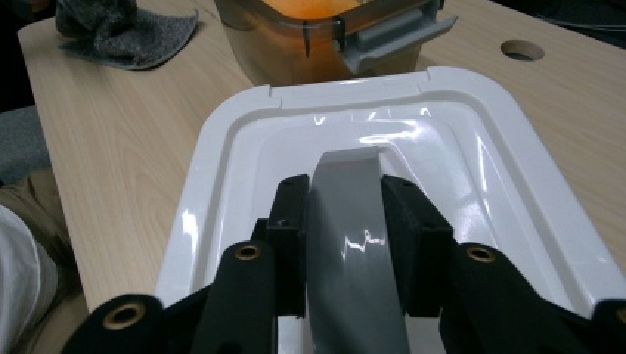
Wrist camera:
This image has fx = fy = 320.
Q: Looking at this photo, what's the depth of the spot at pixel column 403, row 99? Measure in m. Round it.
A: Depth: 0.18 meters.
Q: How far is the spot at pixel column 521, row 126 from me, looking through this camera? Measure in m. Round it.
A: That's 0.16 meters.
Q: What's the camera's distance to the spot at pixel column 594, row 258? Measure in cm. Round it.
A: Its depth is about 10 centimeters.
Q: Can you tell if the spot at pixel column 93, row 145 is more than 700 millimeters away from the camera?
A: No
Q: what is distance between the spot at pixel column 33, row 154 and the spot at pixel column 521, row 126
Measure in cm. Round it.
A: Somewhere around 168 centimeters.
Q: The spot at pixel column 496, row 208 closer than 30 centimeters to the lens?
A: Yes
